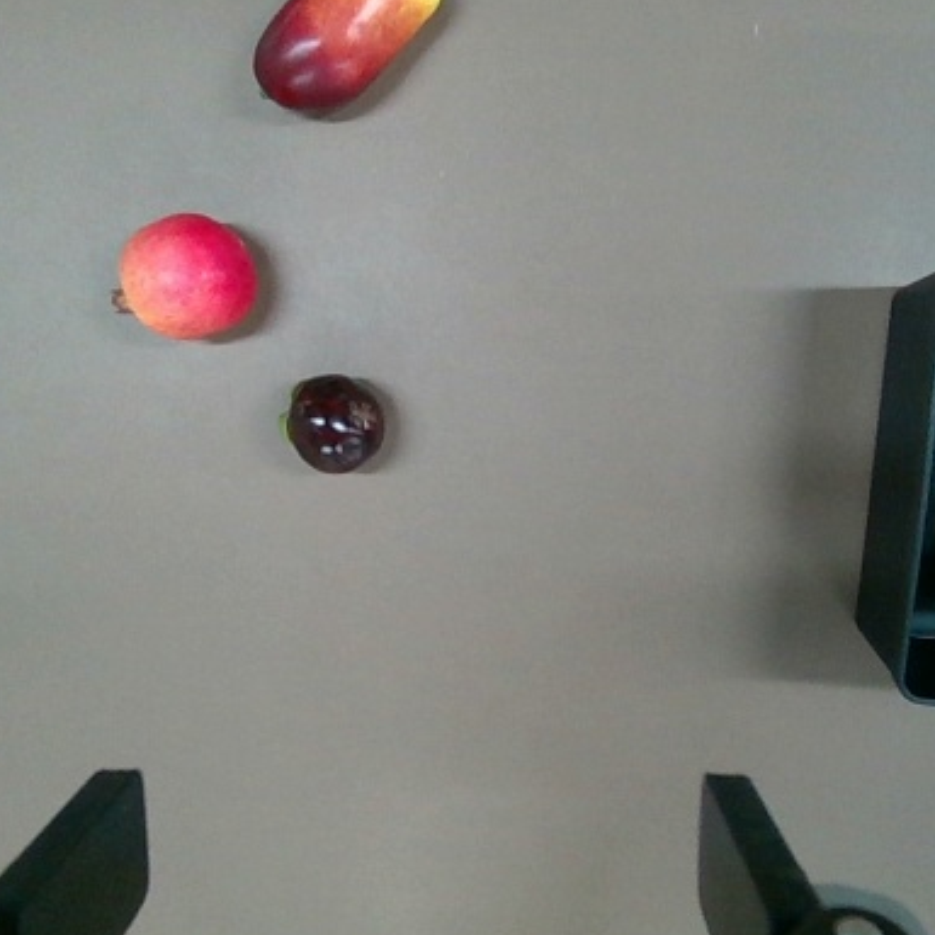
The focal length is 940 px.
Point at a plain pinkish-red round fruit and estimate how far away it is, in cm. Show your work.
Pixel: (185, 268)
Opposite edges: (120, 276), (256, 276)
Size in the image = 256 - 120 = 136 px
True size: about 7.8 cm
Distance from the camera = focal length * true size / size in the image = 940 * 7.8 / 136 = 53.9 cm
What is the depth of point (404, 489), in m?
0.619
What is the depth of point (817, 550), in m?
0.605
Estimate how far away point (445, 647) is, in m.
0.629
